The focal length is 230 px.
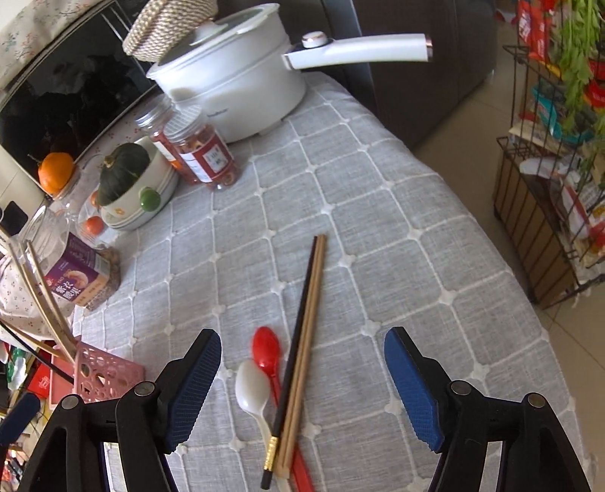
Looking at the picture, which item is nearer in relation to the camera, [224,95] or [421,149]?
[224,95]

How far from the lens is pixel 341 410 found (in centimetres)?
20.1

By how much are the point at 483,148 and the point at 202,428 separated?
2.950 feet

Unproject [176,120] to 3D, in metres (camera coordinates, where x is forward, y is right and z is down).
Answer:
(0.305, -0.166, -0.175)

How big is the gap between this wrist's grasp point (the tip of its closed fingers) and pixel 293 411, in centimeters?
12.2

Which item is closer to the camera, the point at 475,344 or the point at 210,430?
the point at 475,344

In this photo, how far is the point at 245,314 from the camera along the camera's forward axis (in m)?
0.276

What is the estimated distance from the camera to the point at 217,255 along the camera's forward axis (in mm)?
327

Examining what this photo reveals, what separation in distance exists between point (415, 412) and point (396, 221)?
0.222 metres

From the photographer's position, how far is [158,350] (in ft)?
0.943

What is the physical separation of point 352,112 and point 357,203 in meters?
0.180

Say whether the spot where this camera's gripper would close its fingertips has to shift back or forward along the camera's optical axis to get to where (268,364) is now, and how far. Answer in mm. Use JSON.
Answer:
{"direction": "forward", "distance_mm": 108}

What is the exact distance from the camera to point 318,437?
0.194 m

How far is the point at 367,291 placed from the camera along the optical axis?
247 mm

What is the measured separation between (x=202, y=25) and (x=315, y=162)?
0.291 meters

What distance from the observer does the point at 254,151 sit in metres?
0.402

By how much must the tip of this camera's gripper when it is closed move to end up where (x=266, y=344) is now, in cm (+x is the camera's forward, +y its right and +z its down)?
(11.9, -3.5, 4.7)

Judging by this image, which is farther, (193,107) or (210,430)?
(193,107)

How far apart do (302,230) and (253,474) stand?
0.255 m

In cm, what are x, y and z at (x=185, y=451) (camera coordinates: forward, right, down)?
(21.5, -12.2, 20.3)

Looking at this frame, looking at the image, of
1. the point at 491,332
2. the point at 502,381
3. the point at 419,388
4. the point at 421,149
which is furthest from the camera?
the point at 421,149

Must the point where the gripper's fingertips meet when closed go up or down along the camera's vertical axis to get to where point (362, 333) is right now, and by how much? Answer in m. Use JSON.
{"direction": "down", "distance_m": 0.031}

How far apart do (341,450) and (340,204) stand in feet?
0.804

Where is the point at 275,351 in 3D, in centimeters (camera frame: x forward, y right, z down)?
(24.3, -2.5, 8.9)

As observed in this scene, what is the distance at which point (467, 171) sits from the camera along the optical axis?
24.64 inches

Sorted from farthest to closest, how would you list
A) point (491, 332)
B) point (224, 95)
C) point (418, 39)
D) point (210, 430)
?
point (224, 95), point (418, 39), point (210, 430), point (491, 332)

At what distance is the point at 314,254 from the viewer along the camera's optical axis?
281 mm
